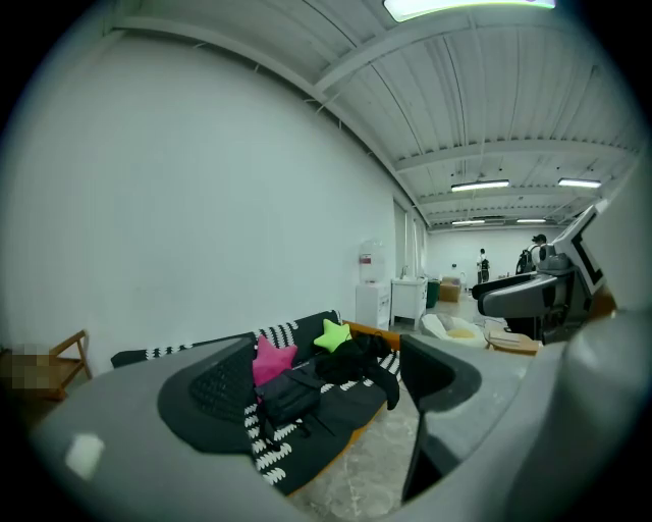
Q1. Along the viewing direction, how far away is the backpack at 287,393? Report lengths in cm. Roughly is fine. Leave out the unit.
A1. 49

Q2. Given point 330,304 and point 242,276, return the one closer to the camera.
A2. point 242,276

Q3. How far away does point 393,158 sit from the point where this was shot? Report lengths in cm. Roughly is fine. Leave out the unit.
A3. 208

Q4. I want to know how far point 424,220 is from the camera. Report lengths in cm. Roughly is fine. Leave out the unit.
A4. 445

Q5. Tell me how far into the scene point 286,215 sits, measured from the camera. Report lengths in cm. Roughly is fine. Leave out the unit.
A5. 101

Q6. quick check: point 258,207 or point 391,185 closer to cam?
A6. point 258,207

